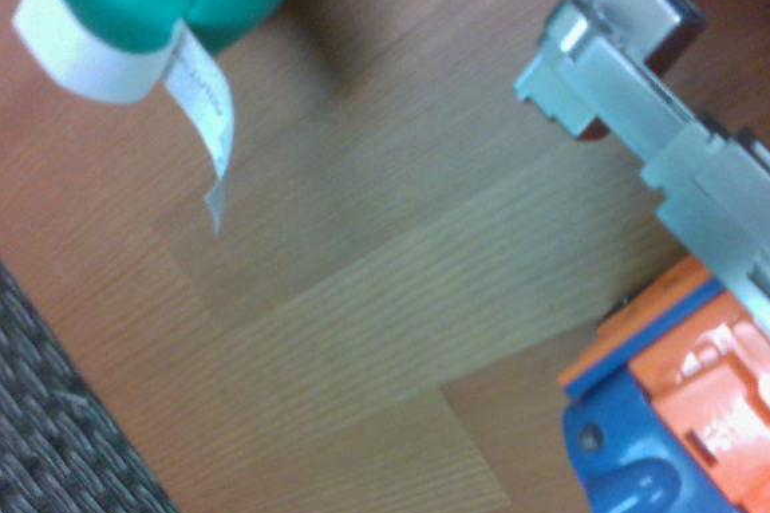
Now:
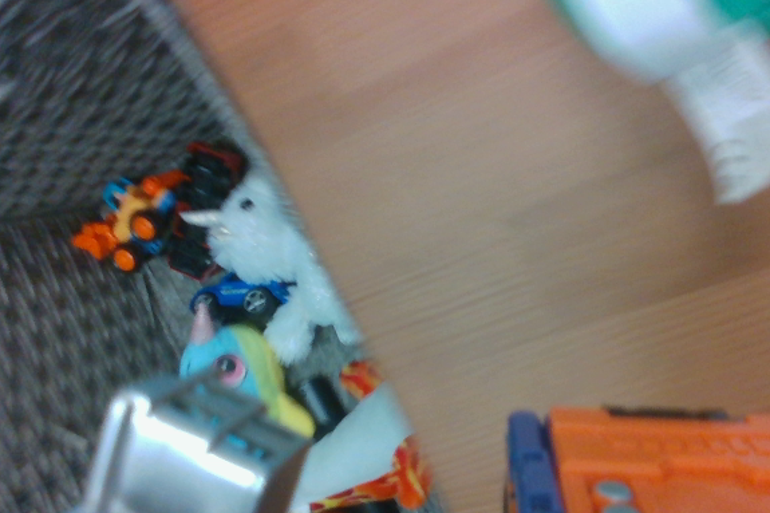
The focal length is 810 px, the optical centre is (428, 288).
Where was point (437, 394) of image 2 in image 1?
[120, 395]
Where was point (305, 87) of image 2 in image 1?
out of view
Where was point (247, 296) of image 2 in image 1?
hidden
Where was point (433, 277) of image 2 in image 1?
[70, 290]
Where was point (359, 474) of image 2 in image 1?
hidden
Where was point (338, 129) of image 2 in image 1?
out of view
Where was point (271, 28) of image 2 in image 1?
out of view
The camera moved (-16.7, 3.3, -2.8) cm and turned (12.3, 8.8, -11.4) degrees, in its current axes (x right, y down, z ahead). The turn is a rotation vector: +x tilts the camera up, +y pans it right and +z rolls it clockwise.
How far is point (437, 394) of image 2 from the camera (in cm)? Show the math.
In image 1: (120, 395)
Lens distortion: small
With the camera's turn undone = (120, 395) rotated by (-12.3, -8.8, 11.4) degrees = (-87, 509)
Shift in x = -87 - 437 = -524 px
Pixels from centre = -87 - 428 = -515 px
Depth = (focal length * move right - pixels from centre * move ahead) / shift = (810 * (-16.7) - (-515) * (-2.8)) / (-524) = (-13527 - 1442) / (-524) = -14969 / (-524) = 28.6 cm
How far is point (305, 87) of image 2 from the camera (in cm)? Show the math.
In image 1: out of view, so can't triangulate
Estimated depth ≈ 27.8 cm
